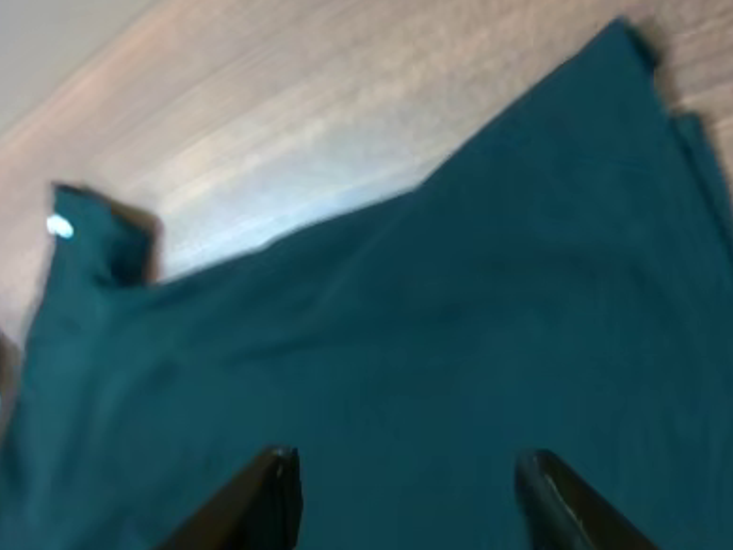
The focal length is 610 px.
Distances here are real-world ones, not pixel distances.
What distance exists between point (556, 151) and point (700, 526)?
155mm

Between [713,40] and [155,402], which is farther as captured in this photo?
[155,402]

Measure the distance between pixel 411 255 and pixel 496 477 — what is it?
4.35 inches

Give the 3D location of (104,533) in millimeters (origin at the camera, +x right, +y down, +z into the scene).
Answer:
(-184, 182, 449)

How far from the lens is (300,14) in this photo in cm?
37.7

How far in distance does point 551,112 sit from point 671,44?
0.179 feet

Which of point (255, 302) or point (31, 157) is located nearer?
point (255, 302)

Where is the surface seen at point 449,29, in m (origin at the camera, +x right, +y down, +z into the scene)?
(0.042, -0.125, 0.304)

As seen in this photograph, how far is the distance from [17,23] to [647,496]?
538 mm

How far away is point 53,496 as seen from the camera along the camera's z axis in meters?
0.498

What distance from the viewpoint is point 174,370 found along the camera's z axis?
41.8cm

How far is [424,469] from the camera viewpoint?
28.7cm

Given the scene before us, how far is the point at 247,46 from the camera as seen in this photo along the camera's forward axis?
0.407 metres

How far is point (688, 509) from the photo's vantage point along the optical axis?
215 mm

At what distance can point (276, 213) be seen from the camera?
1.218 feet

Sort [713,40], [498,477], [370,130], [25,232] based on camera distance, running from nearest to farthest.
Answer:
1. [713,40]
2. [498,477]
3. [370,130]
4. [25,232]

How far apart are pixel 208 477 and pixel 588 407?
24.5cm

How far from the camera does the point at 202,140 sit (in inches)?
16.82

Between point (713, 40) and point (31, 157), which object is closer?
point (713, 40)

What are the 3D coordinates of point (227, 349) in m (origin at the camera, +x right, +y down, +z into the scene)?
(-0.085, 0.045, 0.386)

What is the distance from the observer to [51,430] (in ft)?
1.685

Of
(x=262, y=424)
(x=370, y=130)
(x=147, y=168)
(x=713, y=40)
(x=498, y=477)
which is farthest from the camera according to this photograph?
(x=147, y=168)

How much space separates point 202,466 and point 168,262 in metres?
0.141
